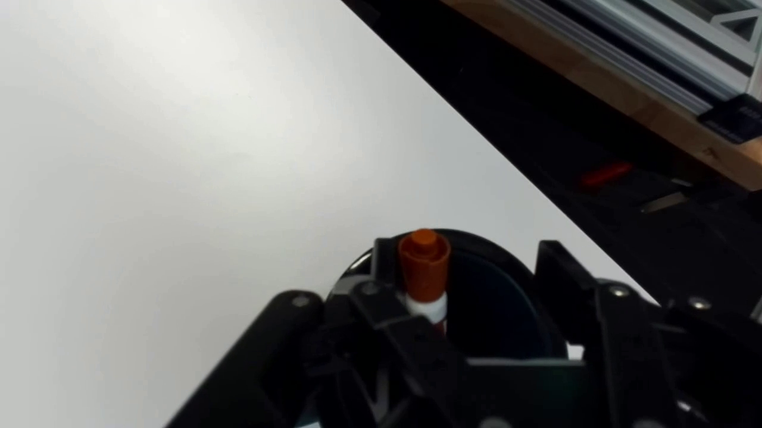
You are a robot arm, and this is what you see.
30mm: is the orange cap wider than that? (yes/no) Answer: no
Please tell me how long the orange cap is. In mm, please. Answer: 29mm
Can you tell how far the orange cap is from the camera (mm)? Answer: 161mm
